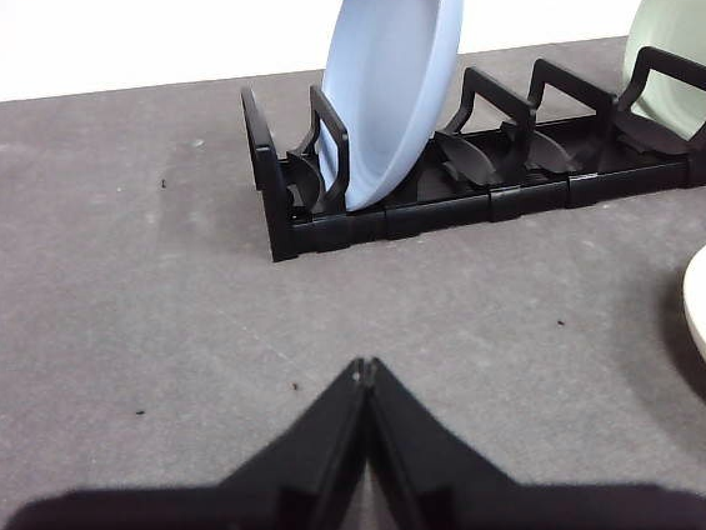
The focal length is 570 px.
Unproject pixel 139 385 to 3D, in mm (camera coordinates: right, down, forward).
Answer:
(-106, 60, 285)

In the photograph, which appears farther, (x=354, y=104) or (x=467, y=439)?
(x=354, y=104)

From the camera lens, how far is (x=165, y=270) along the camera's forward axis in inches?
14.42

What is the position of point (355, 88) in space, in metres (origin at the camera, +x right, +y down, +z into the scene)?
(0.002, -0.138, 0.442)

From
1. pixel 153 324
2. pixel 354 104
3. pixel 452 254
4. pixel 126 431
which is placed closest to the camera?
pixel 126 431

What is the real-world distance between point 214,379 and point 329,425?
204mm

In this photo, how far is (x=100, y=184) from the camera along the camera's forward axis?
0.471m

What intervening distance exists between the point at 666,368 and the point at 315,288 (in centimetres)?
19.4

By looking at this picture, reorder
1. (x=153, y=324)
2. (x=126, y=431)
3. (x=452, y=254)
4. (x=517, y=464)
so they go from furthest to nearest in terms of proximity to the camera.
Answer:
(x=452, y=254) → (x=153, y=324) → (x=126, y=431) → (x=517, y=464)

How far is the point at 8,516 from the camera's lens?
9.04 inches

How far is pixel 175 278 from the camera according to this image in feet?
1.179

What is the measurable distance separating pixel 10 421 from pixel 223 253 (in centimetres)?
15.6

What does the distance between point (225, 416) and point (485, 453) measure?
11.9 centimetres

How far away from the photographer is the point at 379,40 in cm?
41.7

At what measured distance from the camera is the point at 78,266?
0.372 meters

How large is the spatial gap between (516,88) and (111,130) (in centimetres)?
43.2

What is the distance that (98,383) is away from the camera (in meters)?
0.288

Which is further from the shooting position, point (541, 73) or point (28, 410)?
point (541, 73)

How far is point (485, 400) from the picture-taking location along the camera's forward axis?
26.8 cm

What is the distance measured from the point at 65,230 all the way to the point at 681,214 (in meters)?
0.436

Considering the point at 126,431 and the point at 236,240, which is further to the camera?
the point at 236,240

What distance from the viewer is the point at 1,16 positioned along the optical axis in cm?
61.5

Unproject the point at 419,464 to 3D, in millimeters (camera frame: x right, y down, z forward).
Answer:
(10, 29, 83)
